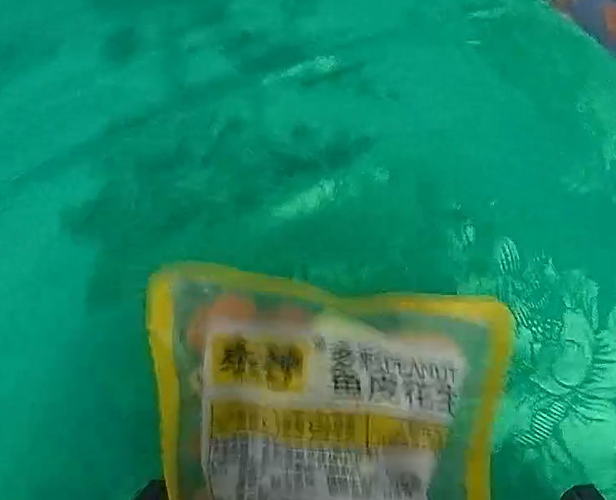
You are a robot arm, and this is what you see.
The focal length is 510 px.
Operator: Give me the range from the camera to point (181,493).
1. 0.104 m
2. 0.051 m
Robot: 1
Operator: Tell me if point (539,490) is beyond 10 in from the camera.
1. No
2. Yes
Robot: 1
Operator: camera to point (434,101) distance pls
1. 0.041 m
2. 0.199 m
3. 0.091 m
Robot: 2
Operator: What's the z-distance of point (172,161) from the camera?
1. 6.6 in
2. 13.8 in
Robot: 1
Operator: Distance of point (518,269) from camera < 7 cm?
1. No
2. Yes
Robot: 1
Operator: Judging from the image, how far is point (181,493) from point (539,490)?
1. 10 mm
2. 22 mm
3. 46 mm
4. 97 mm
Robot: 4
